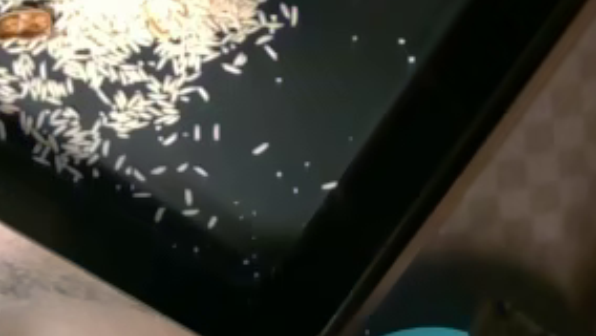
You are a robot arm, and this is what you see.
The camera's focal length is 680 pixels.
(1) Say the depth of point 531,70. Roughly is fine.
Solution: 0.27 m
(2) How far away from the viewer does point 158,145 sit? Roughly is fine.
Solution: 0.25 m
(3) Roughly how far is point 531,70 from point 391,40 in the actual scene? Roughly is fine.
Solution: 0.06 m
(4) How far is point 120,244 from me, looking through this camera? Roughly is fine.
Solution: 0.24 m
